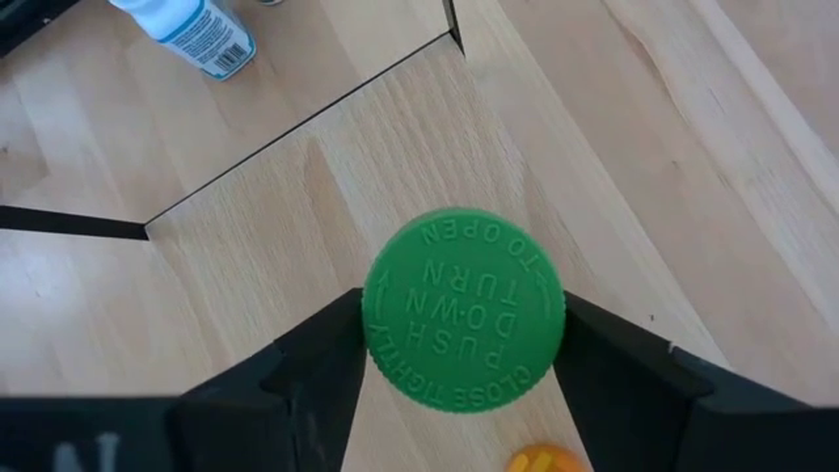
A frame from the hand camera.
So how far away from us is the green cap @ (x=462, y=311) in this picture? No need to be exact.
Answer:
4 inches
